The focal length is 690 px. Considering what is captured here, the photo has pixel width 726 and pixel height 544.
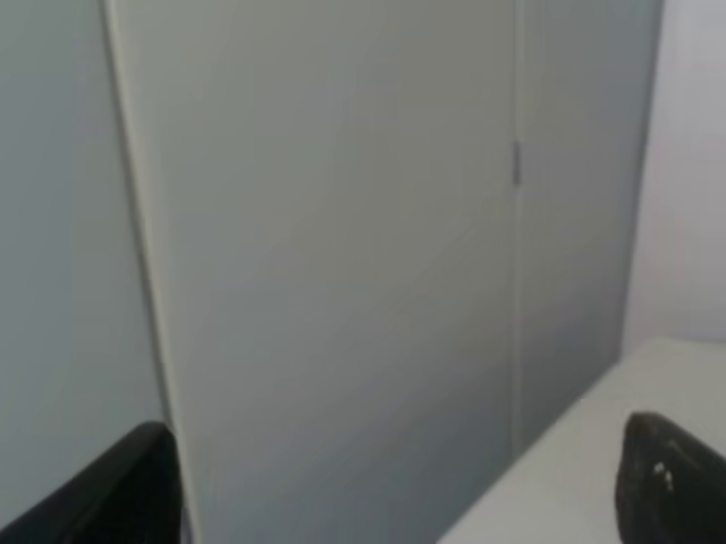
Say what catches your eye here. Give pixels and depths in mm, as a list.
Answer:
- cabinet wall (342,227): 537 mm

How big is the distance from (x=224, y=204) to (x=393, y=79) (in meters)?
0.172

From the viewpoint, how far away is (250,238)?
48.1 cm

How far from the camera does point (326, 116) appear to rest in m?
0.499

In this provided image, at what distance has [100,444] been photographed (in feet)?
1.459

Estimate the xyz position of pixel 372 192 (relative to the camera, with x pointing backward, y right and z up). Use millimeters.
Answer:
(-551, 9, 61)

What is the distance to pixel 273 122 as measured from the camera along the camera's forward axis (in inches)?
18.52

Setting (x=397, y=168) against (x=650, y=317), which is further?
(x=650, y=317)

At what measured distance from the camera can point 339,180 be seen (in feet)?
1.718

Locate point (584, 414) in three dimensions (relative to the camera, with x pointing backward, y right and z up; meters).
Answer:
(-0.667, 0.214, -0.140)

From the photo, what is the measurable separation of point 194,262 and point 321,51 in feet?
0.557

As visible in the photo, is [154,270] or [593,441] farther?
[593,441]

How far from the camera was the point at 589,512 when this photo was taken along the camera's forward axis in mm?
537

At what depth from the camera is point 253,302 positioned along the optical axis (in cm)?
49.6

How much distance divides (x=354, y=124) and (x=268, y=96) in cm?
8.1

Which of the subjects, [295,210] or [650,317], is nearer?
[295,210]

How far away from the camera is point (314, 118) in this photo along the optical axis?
49.3cm

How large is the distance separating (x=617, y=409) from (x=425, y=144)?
32.0 centimetres
